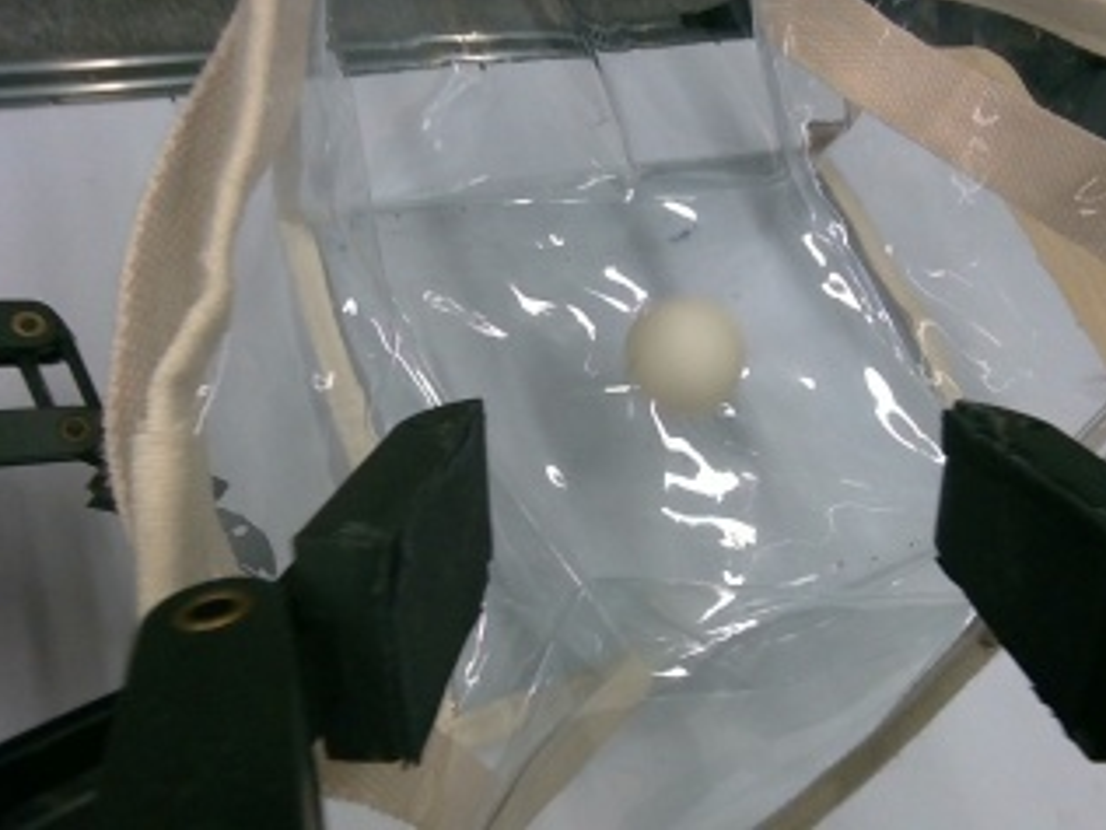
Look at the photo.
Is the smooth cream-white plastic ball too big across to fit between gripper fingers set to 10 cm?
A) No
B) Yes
A
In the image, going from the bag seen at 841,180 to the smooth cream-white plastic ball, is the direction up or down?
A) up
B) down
B
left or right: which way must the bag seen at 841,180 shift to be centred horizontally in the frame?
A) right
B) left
B
